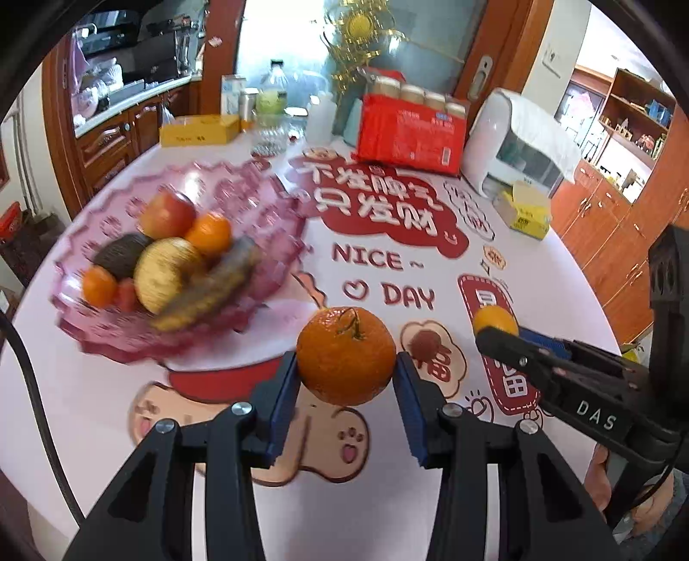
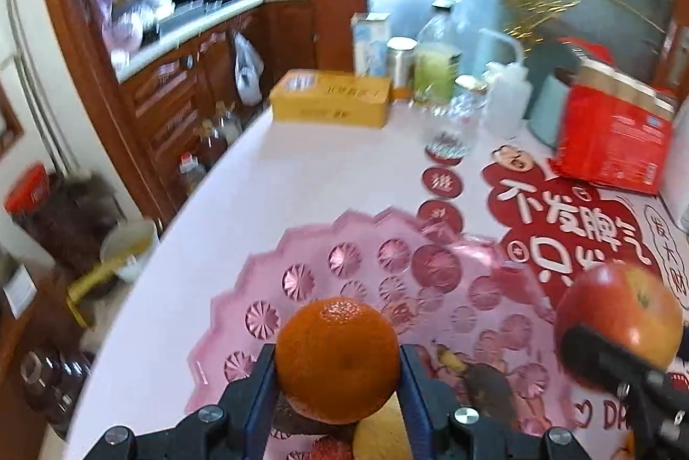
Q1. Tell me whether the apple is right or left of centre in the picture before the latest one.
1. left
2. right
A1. 1. left

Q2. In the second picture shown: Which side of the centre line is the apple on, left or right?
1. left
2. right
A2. 2. right

